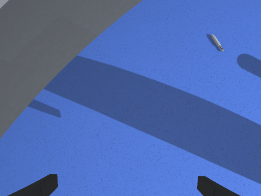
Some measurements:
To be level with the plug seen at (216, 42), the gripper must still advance 17.9 centimeters.
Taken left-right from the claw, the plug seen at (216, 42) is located 16.1 centimeters to the right.
